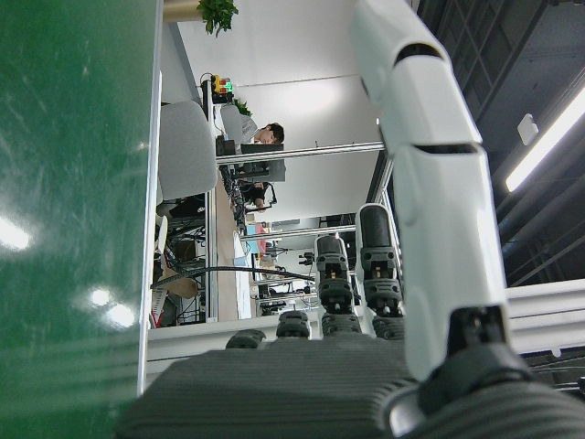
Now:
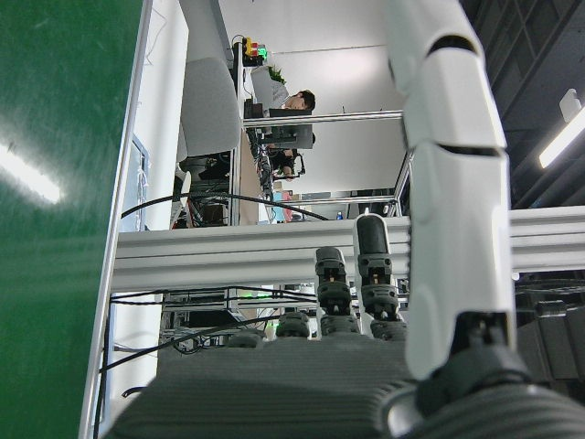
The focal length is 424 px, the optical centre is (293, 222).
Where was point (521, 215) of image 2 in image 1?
[555, 288]
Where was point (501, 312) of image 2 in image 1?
on the gripper
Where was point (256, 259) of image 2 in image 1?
hidden
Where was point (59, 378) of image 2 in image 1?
out of view
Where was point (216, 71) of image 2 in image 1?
[191, 115]
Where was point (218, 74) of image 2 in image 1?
[194, 117]
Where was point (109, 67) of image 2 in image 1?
[128, 173]
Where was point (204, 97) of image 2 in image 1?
[179, 140]
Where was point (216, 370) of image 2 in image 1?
on the gripper
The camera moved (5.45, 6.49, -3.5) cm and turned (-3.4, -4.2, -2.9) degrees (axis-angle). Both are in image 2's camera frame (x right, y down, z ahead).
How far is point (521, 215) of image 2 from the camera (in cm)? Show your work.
Same point in image 1: (555, 288)
Lens distortion: small
With the camera's turn undone = (555, 288) rotated by (3.4, 4.2, 2.9) degrees = (594, 280)
Disparity in x = 594 - 521 = 73 px
Pixels from centre = 594 - 293 = 301 px
Depth = (focal length · move right - pixels from centre · move ahead) / disparity = (424 · 5.45 - 301 · (-3.5)) / 73 = (2310.8 - (-1053.5)) / 73 = 3364.3 / 73 = 46.1 cm
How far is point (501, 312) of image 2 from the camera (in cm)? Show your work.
Same point in image 1: it moves with the camera, so can't triangulate
Depth by eye ≈ 6.8 cm
